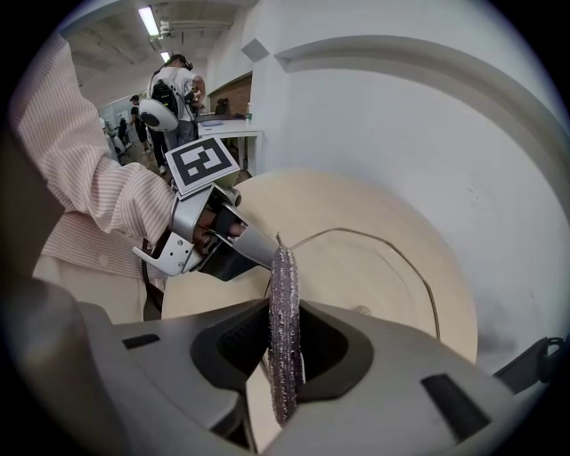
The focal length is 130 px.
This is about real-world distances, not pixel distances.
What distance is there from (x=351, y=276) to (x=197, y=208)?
0.963ft

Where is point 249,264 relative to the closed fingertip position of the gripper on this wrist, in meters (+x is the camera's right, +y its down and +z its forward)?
(-0.046, -0.003, 0.079)

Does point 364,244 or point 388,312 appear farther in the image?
point 364,244

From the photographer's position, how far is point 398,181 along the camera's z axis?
0.576 metres

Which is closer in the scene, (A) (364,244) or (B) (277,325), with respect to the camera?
(B) (277,325)

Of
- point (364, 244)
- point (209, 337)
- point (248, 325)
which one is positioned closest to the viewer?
point (209, 337)

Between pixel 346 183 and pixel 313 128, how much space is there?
0.672m

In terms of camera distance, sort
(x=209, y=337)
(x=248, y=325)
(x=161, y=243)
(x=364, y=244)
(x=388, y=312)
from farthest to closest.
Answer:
(x=364, y=244), (x=388, y=312), (x=161, y=243), (x=248, y=325), (x=209, y=337)

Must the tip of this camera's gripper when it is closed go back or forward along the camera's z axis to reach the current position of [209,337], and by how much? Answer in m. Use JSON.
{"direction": "back", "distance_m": 0.059}

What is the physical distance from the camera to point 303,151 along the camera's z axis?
107.1 centimetres

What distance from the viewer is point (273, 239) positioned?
0.297 metres

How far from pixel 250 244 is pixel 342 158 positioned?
92.1 cm

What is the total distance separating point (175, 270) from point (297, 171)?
0.554m

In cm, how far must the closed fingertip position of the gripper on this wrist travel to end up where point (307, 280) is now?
15.2

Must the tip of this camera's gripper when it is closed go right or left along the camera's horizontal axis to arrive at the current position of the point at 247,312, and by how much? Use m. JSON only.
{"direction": "left", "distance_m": 0.019}

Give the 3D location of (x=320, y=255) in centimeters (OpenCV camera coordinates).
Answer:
(7.3, 5.7, 28.9)

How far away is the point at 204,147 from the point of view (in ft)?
0.429

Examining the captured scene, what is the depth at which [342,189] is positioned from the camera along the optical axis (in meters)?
0.513

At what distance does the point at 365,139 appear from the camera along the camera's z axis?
0.636 meters

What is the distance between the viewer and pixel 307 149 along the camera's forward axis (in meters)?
1.020

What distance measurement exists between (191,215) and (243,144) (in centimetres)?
211.4

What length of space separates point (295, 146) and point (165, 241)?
1.286 metres

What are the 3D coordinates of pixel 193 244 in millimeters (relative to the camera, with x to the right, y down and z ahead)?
(-106, 17, 135)

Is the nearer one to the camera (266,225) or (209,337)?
(209,337)

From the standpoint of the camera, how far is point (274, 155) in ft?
4.488

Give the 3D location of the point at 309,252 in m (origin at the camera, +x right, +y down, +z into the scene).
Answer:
(0.049, 0.051, 0.289)

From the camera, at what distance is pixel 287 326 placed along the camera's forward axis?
0.079 meters
